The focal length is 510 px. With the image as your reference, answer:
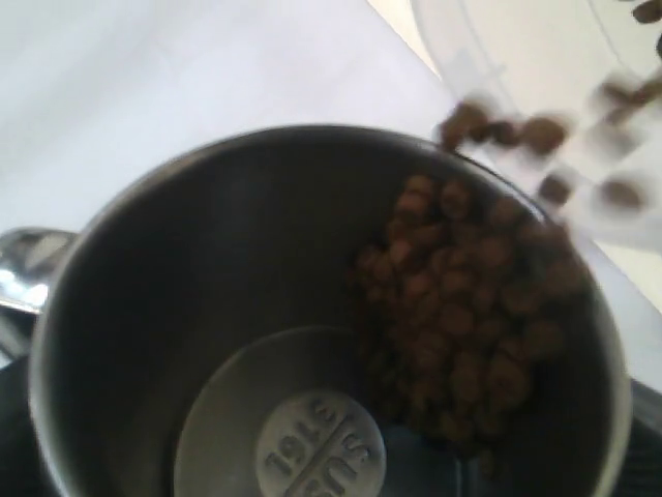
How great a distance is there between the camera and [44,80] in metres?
0.513

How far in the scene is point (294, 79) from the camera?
50.9cm

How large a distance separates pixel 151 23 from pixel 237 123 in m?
0.143

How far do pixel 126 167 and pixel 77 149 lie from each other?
0.173 feet

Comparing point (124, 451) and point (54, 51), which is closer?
point (124, 451)

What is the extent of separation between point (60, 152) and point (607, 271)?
0.505m

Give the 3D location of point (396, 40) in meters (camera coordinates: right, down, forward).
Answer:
(0.066, -0.182, 0.505)

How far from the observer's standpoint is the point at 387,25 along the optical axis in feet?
1.649

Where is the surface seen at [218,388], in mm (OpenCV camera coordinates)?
(-24, 35, 111)

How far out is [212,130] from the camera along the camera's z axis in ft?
1.630

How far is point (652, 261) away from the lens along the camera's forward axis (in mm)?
389

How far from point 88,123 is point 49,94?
0.171 feet

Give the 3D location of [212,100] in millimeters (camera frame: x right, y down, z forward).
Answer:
(-116, -123, 505)

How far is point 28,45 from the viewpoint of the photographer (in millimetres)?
518

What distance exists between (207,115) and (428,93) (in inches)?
8.54

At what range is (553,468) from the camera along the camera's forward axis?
0.077m

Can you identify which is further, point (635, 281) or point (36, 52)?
point (36, 52)

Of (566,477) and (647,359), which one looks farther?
(647,359)

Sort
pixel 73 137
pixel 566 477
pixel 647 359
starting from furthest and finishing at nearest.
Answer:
pixel 73 137 > pixel 647 359 > pixel 566 477

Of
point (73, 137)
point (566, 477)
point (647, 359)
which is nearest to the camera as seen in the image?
point (566, 477)

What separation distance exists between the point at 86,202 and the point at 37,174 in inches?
2.26

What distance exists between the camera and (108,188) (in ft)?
1.587

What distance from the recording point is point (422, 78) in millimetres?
498
